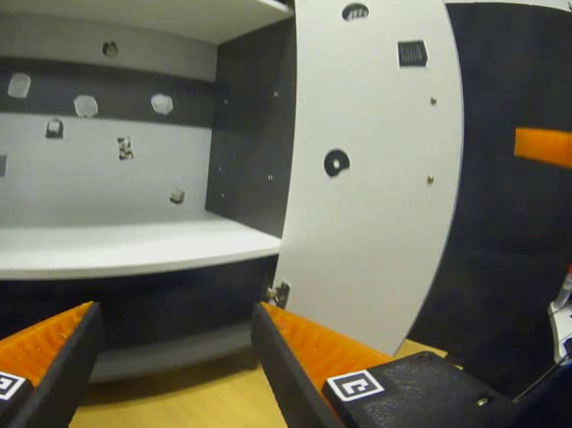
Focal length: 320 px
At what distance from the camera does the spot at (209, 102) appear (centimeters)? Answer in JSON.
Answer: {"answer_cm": 60.6}
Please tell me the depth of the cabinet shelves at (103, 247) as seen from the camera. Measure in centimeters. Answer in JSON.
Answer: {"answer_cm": 34.7}
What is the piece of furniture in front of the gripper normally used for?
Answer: A cabinet like this is normally used for storing things.
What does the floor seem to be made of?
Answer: The floor looks like light wood or a wood-like laminate.
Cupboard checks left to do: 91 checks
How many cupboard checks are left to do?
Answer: There are 91 checks left to do.
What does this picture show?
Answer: It shows an open, empty white and dark cabinet with stickers on its back panel and door, seen past the orange and black fingers of a gripper.
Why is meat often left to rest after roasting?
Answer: Resting helps the meat hold on to its juices when it is cut.
